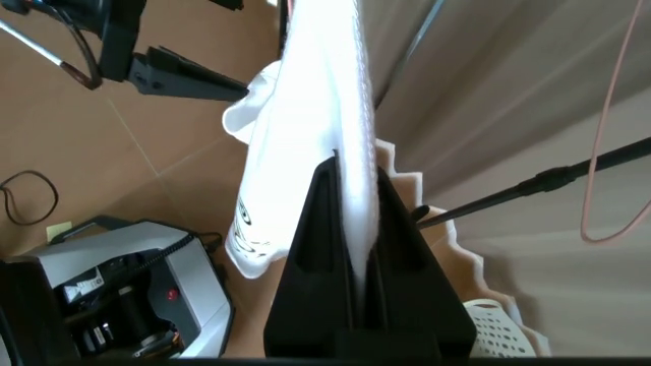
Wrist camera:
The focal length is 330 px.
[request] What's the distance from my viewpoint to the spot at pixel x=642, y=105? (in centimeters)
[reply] 54.6 cm
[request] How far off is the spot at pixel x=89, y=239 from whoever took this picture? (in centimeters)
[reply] 79.9 cm
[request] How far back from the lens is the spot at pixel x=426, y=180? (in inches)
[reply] 52.4 in
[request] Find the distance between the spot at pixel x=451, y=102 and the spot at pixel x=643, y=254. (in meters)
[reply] 0.574 m
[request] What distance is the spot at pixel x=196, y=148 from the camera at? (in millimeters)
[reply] 1182 mm
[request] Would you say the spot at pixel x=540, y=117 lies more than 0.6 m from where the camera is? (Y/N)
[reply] Y
